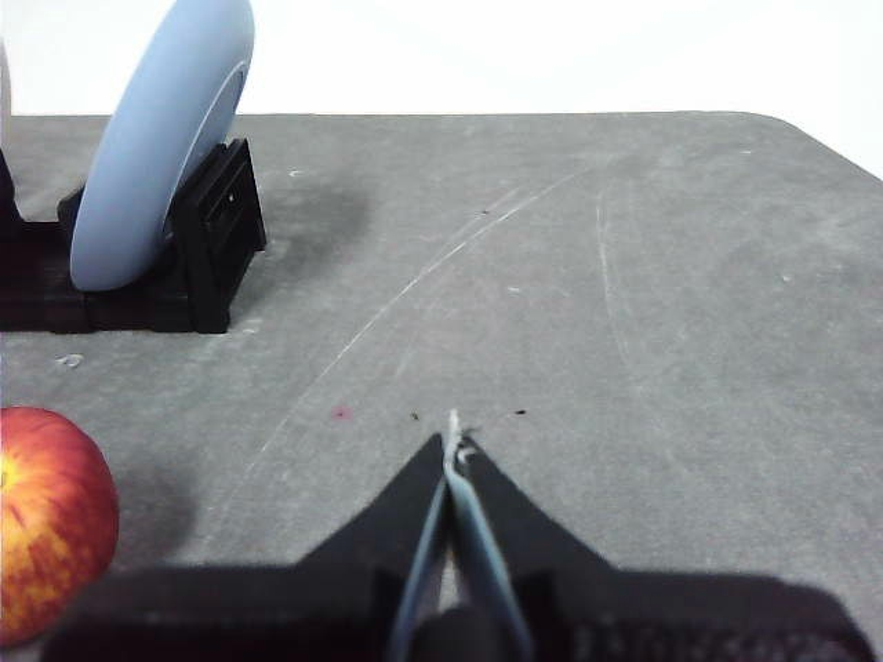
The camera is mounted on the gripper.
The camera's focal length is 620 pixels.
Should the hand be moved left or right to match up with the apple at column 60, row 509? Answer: left
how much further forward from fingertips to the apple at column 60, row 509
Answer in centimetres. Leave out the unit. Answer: 4.5
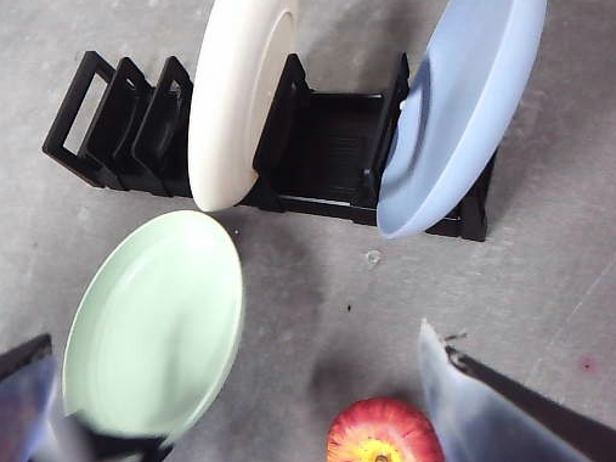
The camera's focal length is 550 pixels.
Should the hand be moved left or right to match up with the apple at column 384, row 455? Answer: right
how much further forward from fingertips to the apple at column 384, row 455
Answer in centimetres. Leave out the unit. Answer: 14.2
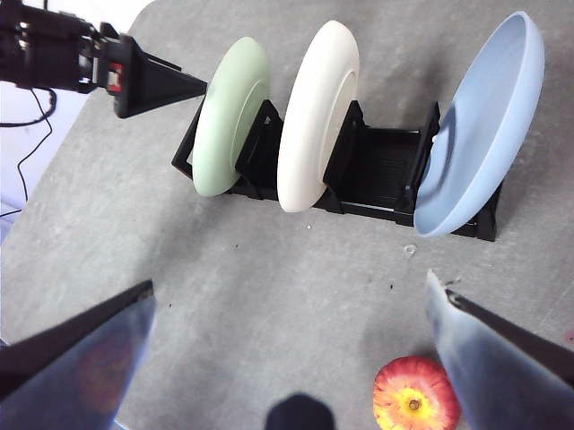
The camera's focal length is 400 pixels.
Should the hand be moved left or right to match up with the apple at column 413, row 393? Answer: right
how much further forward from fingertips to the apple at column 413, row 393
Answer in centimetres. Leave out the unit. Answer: 13.3
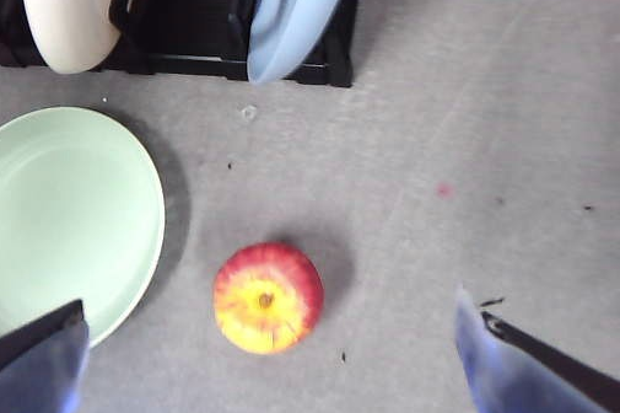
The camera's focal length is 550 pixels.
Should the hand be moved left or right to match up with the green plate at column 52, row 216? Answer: left
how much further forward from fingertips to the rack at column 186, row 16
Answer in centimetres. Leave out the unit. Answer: 37.1
